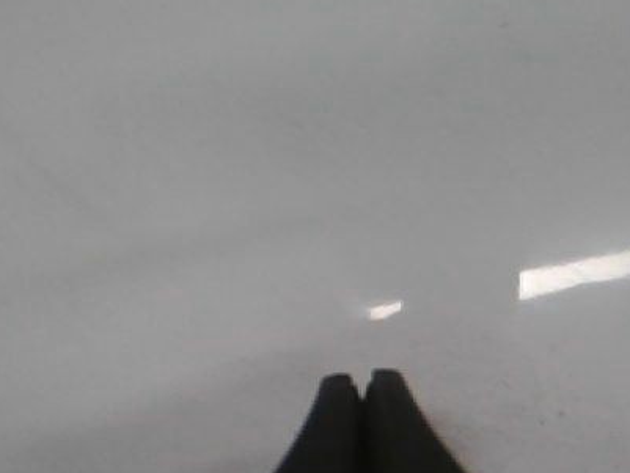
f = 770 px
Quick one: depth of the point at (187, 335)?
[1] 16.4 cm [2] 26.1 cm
[1]
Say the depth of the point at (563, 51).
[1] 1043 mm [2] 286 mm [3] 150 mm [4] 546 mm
[3]
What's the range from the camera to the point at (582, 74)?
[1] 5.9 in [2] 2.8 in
[1]
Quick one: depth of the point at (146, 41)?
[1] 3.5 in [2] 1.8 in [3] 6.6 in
[3]
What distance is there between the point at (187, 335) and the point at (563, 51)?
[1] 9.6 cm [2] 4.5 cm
[1]
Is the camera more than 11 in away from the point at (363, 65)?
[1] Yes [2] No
[2]
